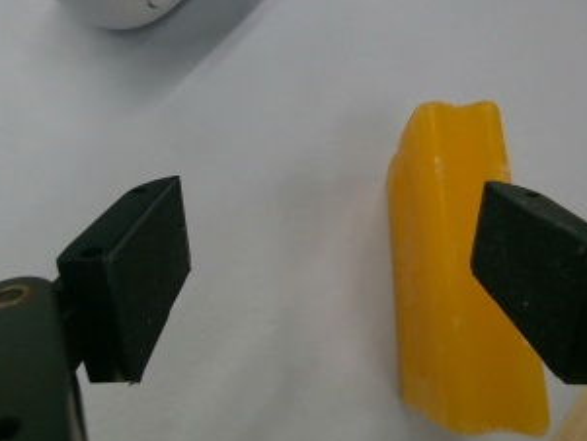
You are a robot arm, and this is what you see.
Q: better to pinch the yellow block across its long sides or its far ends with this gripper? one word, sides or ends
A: Sides
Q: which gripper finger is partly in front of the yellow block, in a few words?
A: the right finger
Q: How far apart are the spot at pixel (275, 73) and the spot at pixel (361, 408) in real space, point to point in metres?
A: Close to 0.173 metres.
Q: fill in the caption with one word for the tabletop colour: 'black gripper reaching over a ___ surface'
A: White
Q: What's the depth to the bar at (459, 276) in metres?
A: I'd say 0.131 metres.
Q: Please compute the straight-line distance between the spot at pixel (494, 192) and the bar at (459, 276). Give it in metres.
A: About 0.043 metres, straight-line.
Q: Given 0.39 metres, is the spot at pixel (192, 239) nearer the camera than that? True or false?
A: True.
